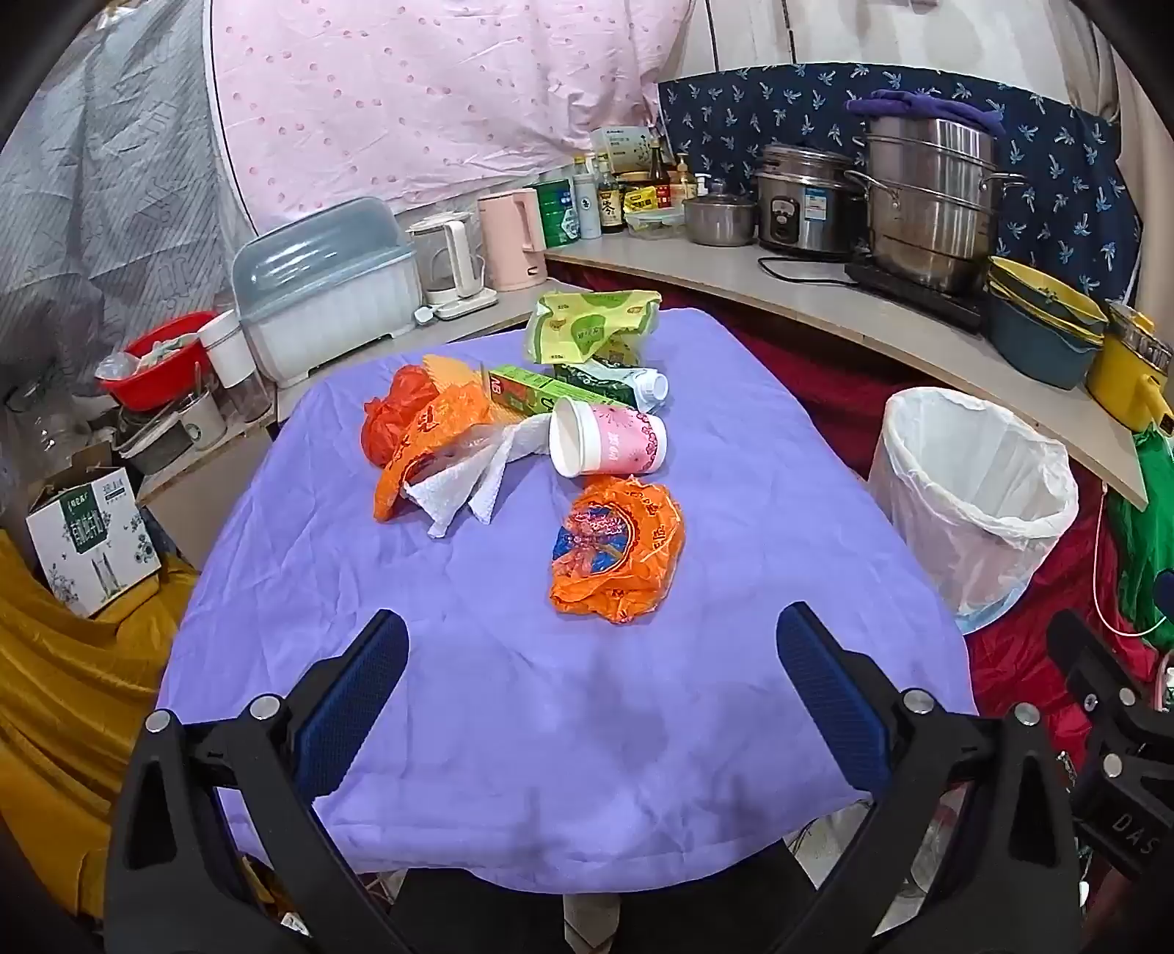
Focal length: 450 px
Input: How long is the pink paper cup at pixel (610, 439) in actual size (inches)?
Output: close to 3.9 in
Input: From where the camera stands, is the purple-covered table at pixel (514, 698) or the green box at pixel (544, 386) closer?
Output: Going with the purple-covered table.
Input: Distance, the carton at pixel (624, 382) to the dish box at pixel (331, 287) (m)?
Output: Around 0.629 m, point to point.
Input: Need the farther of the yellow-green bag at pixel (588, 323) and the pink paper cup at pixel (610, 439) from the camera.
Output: The more distant is the yellow-green bag.
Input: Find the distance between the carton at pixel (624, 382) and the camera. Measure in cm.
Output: 45.6 cm from the camera.
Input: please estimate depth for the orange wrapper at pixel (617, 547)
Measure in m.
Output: Maybe 0.319 m.
